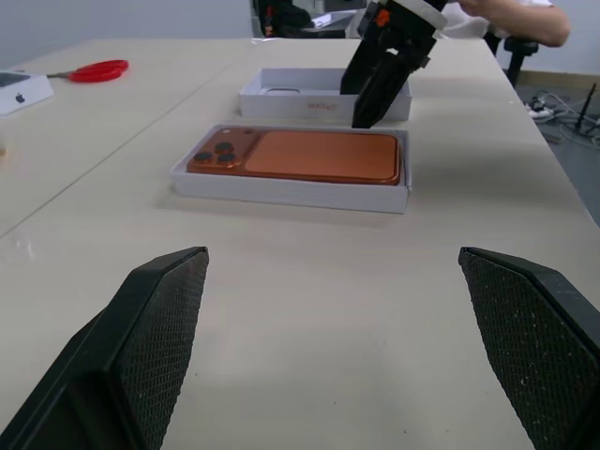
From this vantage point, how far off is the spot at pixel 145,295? About 6.8 cm
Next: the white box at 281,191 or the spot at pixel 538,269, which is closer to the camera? The spot at pixel 538,269
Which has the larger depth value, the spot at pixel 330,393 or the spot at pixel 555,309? The spot at pixel 330,393
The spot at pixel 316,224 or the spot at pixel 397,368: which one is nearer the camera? The spot at pixel 397,368
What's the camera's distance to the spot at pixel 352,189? About 25.0 cm
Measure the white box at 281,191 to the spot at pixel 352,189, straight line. About 5.0 cm
